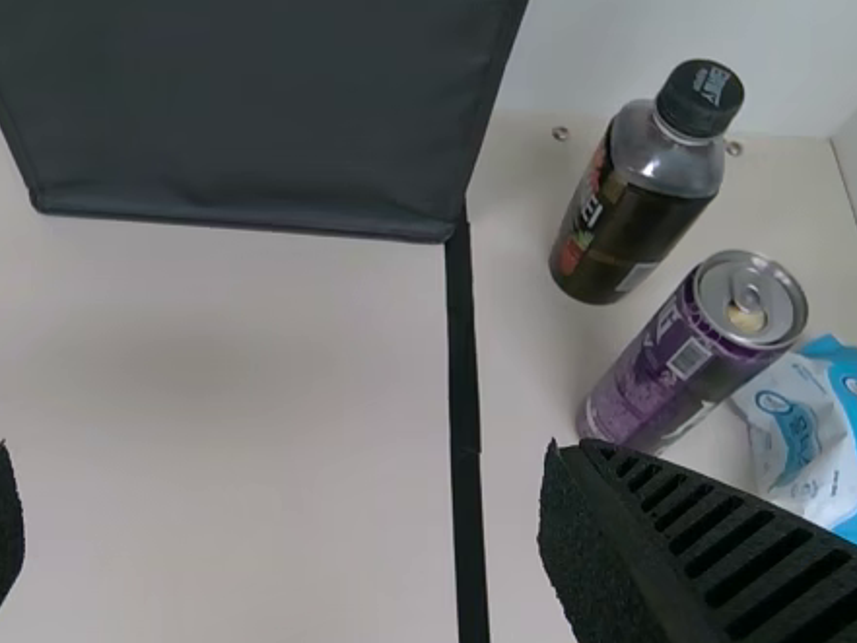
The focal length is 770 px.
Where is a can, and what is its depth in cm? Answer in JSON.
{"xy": [737, 309], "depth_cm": 35.4}
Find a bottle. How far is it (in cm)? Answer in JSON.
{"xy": [655, 168], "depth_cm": 42.1}
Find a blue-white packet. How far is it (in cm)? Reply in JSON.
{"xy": [828, 439], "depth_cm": 42.3}
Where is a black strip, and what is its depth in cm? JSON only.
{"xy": [461, 329], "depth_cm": 51.5}
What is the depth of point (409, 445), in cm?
47.5
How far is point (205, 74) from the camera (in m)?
0.433
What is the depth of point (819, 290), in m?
0.555
